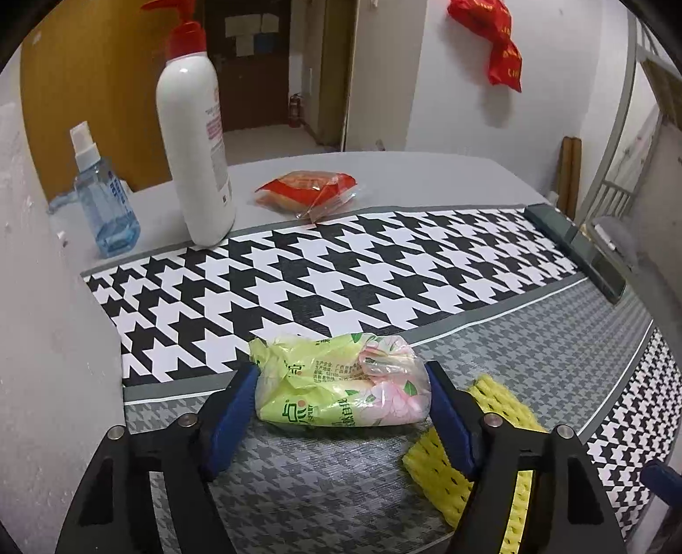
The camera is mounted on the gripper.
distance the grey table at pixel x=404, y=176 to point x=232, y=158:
247.3 cm
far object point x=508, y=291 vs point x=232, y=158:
Point x=232, y=158
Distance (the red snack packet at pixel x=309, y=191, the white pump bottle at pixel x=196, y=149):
10.0 cm
